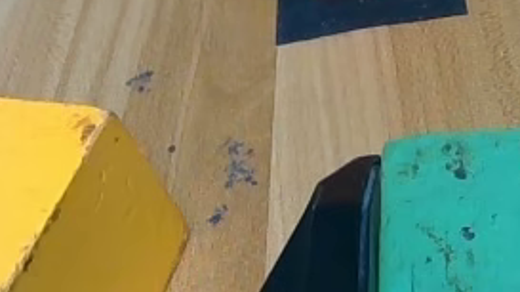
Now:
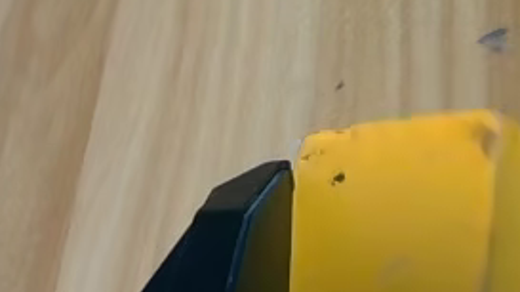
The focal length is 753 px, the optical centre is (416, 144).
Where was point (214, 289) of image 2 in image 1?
on the gripper
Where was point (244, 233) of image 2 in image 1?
on the gripper
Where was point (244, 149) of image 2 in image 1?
out of view
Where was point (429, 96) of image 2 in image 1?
hidden
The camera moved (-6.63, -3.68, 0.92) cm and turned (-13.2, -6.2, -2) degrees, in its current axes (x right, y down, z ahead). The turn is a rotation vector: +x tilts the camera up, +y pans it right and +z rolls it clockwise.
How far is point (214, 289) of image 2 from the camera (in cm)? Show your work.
In image 1: it moves with the camera, so can't triangulate
Estimated depth ≈ 8.5 cm
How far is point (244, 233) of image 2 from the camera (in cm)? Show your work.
In image 1: it moves with the camera, so can't triangulate
Estimated depth ≈ 9.5 cm
